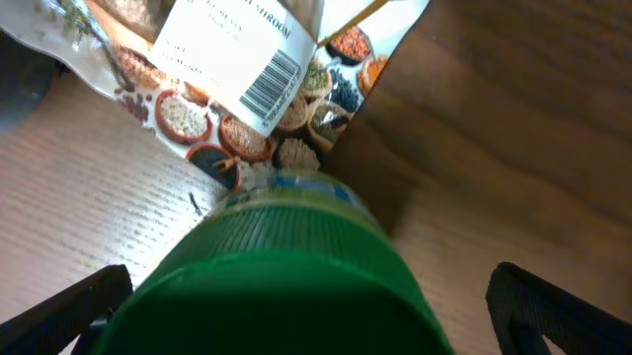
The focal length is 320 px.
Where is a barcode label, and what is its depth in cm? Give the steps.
Position in the image: (264, 98)
Endpoints: (253, 112), (293, 60)
Apparent size = √((293 − 253)² + (112 − 60)²) = 66 px
True size ≈ 2.2 cm
Depth = focal length × true size ÷ apparent size = 320 × 2.2 ÷ 66 = 10.7 cm
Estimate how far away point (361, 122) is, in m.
0.131
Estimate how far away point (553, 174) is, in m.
0.132
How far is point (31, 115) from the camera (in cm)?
13.3
